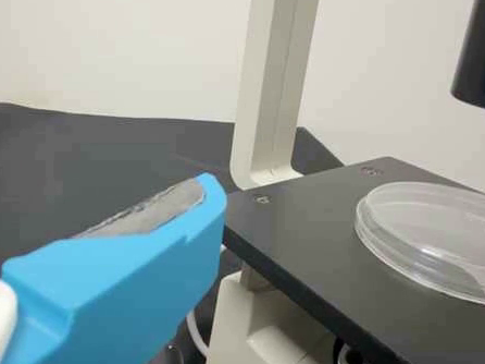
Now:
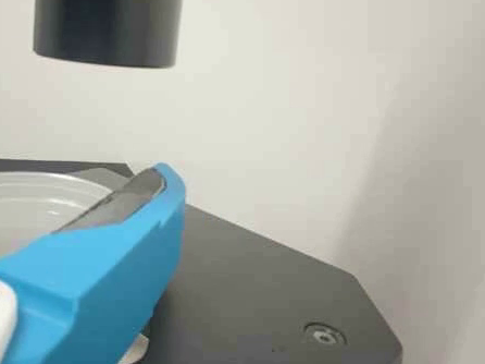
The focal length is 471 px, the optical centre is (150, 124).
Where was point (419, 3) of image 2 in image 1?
out of view
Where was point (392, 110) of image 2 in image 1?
out of view
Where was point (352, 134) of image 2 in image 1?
out of view
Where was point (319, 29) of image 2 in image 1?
out of view
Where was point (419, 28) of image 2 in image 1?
out of view
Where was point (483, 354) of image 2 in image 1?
out of view
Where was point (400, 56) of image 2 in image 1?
out of view
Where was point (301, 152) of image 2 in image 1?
out of view
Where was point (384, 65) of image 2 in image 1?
out of view
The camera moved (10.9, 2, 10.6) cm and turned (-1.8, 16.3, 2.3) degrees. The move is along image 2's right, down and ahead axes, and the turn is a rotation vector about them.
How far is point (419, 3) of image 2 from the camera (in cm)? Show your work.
Same point in image 1: out of view, so can't triangulate
Depth: about 52.0 cm
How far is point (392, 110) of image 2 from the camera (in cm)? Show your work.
Same point in image 1: out of view, so can't triangulate
Depth: about 55.1 cm
